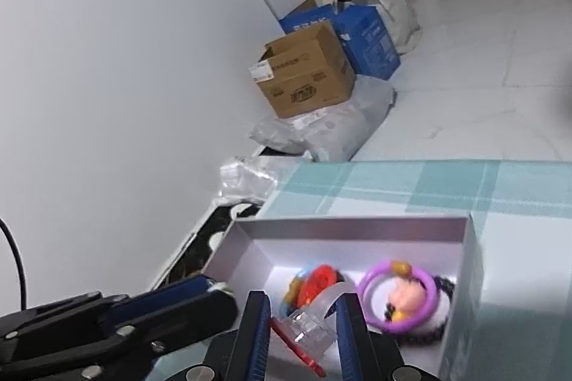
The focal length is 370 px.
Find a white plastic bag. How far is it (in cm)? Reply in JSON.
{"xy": [332, 132], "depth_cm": 106.7}
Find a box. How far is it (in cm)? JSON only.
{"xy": [302, 72], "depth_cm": 108.5}
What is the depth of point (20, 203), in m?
0.739
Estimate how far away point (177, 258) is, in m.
1.091
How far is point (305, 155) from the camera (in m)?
1.171
